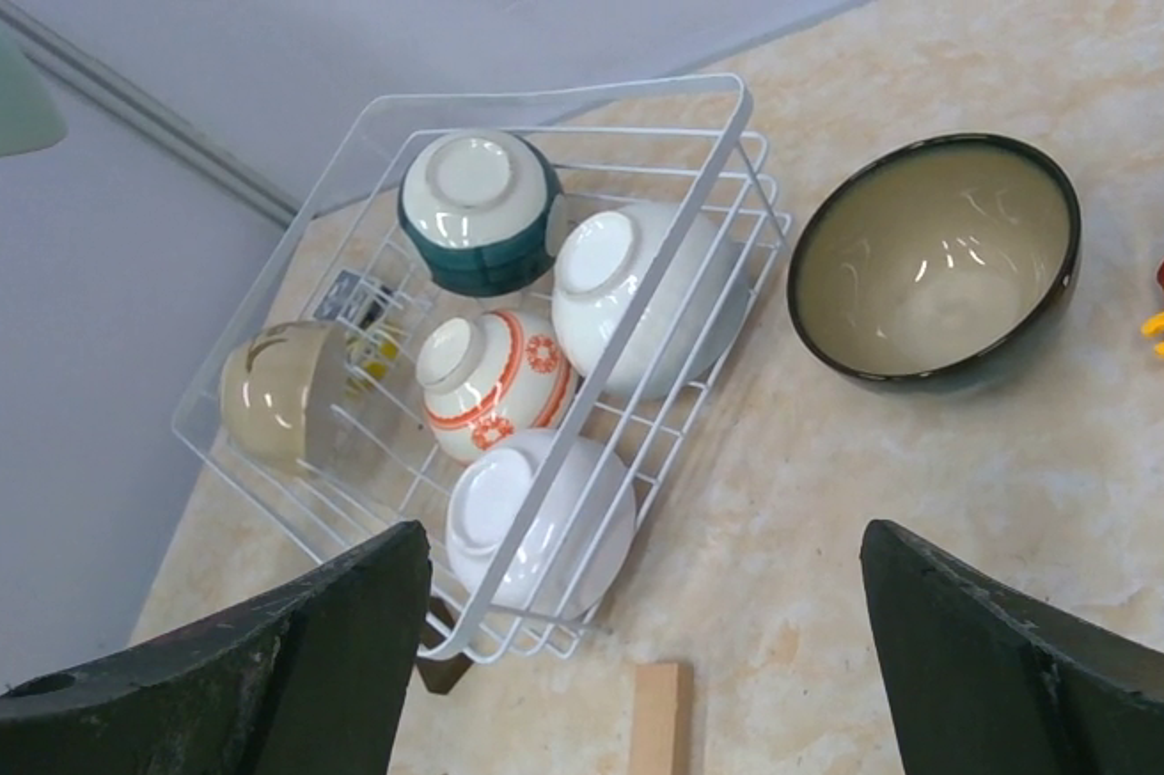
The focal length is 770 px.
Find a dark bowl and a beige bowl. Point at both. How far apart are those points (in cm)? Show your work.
Dark bowl: at (934, 261), depth ≈ 37.5 cm
Beige bowl: at (286, 367), depth ≈ 50.1 cm
Offset across the image ≈ 38.2 cm
Depth offset = 50.1 - 37.5 = 12.6 cm
Straight-line distance = √(offset across the image² + depth offset²) = √(38.2² + 12.6²) = 40.2 cm
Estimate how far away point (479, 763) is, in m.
0.43
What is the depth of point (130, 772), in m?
0.06
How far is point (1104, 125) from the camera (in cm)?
37.7
